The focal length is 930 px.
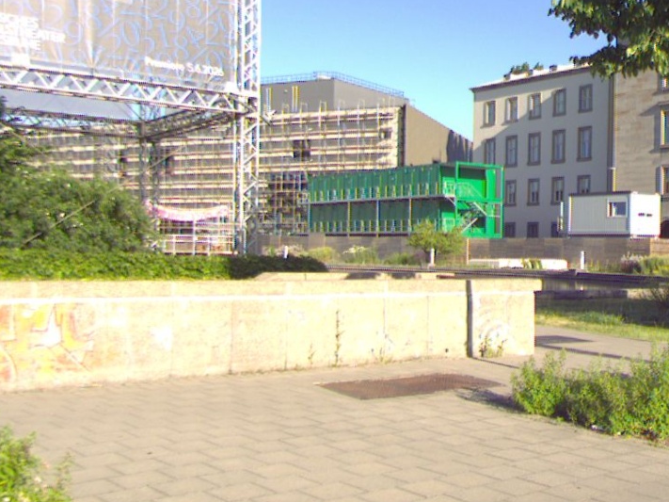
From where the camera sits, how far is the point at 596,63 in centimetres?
833

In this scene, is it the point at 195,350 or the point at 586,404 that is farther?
the point at 195,350

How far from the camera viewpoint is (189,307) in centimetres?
963

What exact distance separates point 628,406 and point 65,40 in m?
11.6

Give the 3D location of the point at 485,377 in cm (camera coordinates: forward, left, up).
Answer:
(941, -154, -124)

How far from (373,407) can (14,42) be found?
994cm

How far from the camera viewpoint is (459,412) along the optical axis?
7.65 metres

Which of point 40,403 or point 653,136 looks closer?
point 40,403

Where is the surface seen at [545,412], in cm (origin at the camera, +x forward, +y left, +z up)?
(765, -176, -130)

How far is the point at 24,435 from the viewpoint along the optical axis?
680cm

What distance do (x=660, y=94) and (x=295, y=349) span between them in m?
67.9

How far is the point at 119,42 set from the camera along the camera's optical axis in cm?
1608

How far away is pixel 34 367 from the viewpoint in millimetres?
8951

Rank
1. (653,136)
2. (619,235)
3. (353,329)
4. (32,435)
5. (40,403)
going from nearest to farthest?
(32,435) < (40,403) < (353,329) < (619,235) < (653,136)

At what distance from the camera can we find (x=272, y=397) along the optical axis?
27.3 ft

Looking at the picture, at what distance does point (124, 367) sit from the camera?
9.33 metres

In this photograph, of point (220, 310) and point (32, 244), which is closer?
point (220, 310)

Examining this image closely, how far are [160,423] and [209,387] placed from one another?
1642mm

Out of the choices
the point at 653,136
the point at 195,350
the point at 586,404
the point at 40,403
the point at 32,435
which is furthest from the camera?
the point at 653,136

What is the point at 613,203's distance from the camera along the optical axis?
201 feet

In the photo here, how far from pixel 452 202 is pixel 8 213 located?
62.6 m

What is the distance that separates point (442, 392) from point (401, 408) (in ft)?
3.12

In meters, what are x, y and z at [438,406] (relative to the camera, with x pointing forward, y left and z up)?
(7.95, -0.90, -1.27)
